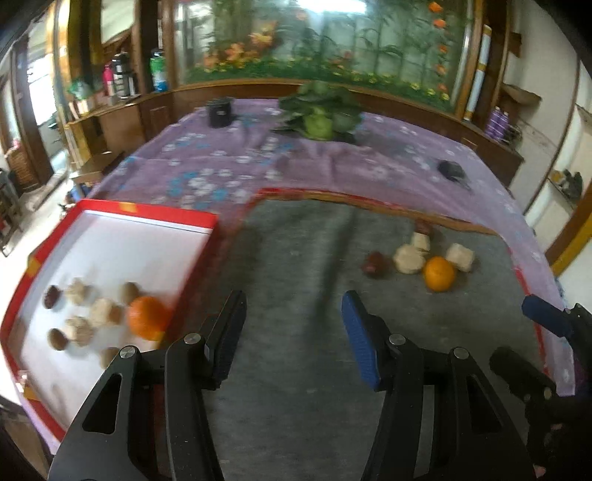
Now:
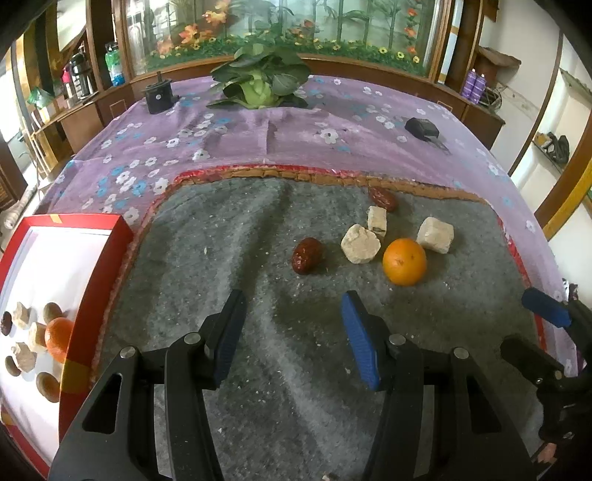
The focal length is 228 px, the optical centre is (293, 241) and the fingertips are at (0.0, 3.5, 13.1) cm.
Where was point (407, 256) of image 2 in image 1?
[442, 269]
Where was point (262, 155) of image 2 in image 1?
[329, 183]
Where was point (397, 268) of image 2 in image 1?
[435, 277]
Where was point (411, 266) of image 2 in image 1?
[444, 277]
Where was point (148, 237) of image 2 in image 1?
[239, 237]
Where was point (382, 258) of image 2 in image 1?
[424, 270]
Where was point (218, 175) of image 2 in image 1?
[298, 196]
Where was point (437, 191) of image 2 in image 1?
[462, 225]
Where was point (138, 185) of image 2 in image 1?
[217, 192]
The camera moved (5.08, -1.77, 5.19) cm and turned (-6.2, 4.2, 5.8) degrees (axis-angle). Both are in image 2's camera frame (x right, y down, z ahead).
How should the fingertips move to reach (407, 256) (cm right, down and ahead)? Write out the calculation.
In image 1: (442, 269)
Lens distortion: significant, but it mostly cancels in the depth
With the camera's turn undone = (442, 269) rotated by (6.2, -4.2, -5.8) degrees = (419, 230)
Disparity in y = 230 - 256 = -26 px
Pixels from centre = 230 - 241 = -11 px
Depth = (focal length × move down - pixels from centre × move ahead) / disparity = (228 × (-1.77) - (-11) × 5.19) / (-26) = (-403.56 - (-57.09)) / (-26) = -346.47 / (-26) = 13.3 cm
Right of the camera ≈ 7.3 cm
Down from the camera ≈ 1.0 cm
Offset = (right, down, depth) - fingertips = (7.3, 1.0, 13.3) - (0.0, 3.5, 13.1) = (7.3, -2.5, 0.2) cm
Between the fingers? no
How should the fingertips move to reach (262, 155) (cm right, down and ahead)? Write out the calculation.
In image 1: (329, 183)
Lens distortion: small
With the camera's turn undone = (329, 183) rotated by (6.2, -4.2, -5.8) degrees = (306, 154)
Disparity in x = 306 - 262 = 44 px
Pixels from centre = 306 - 293 = 13 px
Depth = (focal length × move right - pixels from centre × move ahead) / disparity = (228 × 5.08 - 13 × 5.19) / 44 = (1158.24 - 67.47) / 44 = 1090.77 / 44 = 24.8 cm
Right of the camera ≈ -3.5 cm
Down from the camera ≈ -9.9 cm
Offset = (right, down, depth) - fingertips = (-3.5, -9.9, 24.8) - (0.0, 3.5, 13.1) = (-3.5, -13.4, 11.7) cm
Between the fingers? no
